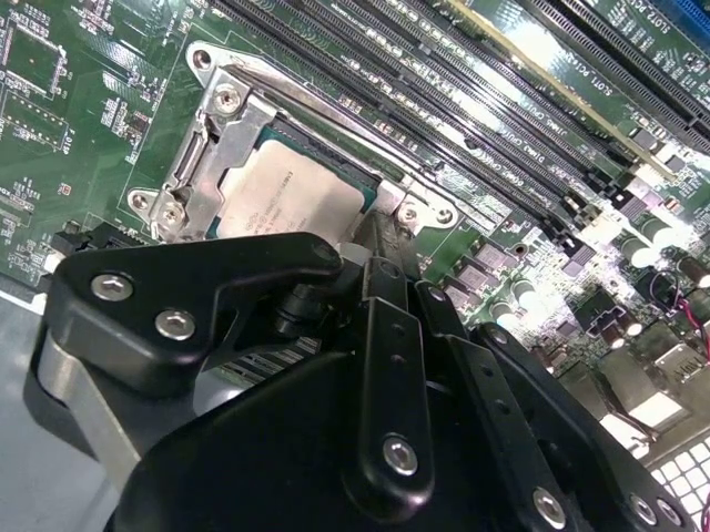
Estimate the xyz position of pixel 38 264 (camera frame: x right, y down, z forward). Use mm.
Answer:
(-127, 0, 175)

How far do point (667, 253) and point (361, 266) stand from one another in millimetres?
120

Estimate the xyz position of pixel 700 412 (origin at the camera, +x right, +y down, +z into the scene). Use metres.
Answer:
(0.129, 0.055, 0.161)

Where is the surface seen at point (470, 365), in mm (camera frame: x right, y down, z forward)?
(25, 21, 93)

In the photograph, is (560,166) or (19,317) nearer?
(560,166)

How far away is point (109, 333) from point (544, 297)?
157 millimetres

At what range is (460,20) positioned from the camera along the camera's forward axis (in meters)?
0.126

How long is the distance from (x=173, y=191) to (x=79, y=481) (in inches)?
5.00

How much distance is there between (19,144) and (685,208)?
235 mm

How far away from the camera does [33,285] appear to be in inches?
7.11

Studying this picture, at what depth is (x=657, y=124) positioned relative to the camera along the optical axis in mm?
138

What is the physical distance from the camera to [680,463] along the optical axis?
0.523ft

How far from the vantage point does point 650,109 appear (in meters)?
0.133

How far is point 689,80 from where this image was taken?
133 mm

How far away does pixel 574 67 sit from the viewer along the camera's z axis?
0.431 ft

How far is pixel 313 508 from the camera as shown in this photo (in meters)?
0.057

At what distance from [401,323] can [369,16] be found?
0.293 ft

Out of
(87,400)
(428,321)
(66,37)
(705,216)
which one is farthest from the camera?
(705,216)

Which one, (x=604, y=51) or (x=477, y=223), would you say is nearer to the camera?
(x=604, y=51)

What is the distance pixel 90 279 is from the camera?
6.9cm

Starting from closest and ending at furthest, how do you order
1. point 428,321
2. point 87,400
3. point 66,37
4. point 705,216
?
point 87,400
point 428,321
point 66,37
point 705,216

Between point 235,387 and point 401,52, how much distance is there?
0.508 feet

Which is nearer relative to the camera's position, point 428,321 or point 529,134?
point 428,321
